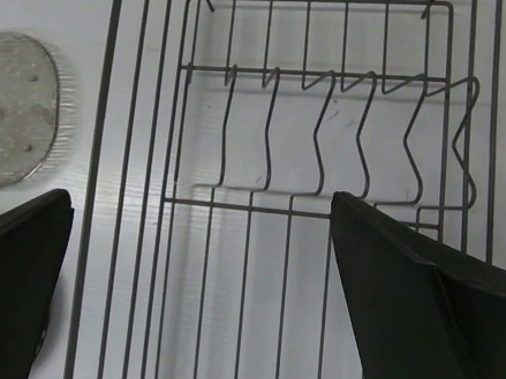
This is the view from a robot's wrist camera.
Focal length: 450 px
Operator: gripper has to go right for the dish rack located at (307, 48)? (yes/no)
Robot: Yes
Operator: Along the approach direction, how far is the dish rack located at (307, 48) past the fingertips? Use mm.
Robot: Approximately 221 millimeters
